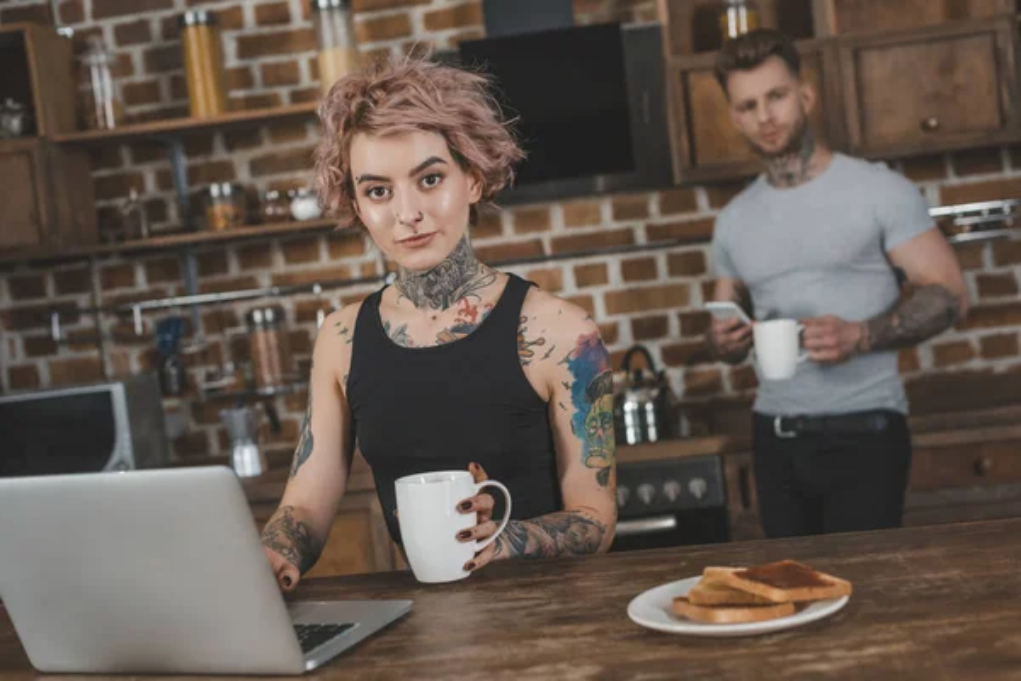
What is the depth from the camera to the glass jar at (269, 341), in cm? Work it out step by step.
Edges: (264, 306), (275, 387)
Physical size parallel to the image plane ≈ 22.7 cm
Apparent size = √((275 - 264)² + (387 - 306)²) = 82 px
Focal length ≈ 1250 px
Depth = focal length · physical size / apparent size = 1250 · 22.7 / 82 = 346.0 cm
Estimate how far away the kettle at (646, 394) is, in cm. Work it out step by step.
Edges: (640, 344), (645, 442)
Physical size parallel to the image plane ≈ 24.2 cm
Apparent size = √((645 - 640)² + (442 - 344)²) = 98 px
Depth = focal length · physical size / apparent size = 1250 · 24.2 / 98 = 308.7 cm
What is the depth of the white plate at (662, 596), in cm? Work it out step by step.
Edges: (629, 602), (837, 611)
Physical size parallel to the image plane ≈ 18.5 cm
Apparent size = √((837 - 629)² + (611 - 602)²) = 208 px
Depth = focal length · physical size / apparent size = 1250 · 18.5 / 208 = 111.2 cm
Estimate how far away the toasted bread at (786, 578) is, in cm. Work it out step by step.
Edges: (721, 584), (847, 580)
Physical size parallel to the image plane ≈ 11.6 cm
Apparent size = √((847 - 721)² + (584 - 580)²) = 126 px
Depth = focal length · physical size / apparent size = 1250 · 11.6 / 126 = 115.1 cm
